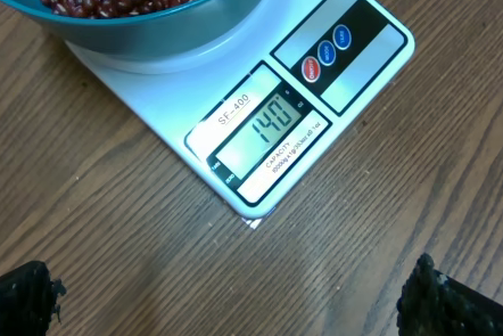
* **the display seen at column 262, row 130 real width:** 2.1 cm.
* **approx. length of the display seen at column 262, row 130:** 5.1 cm.
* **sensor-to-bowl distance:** 15.6 cm.
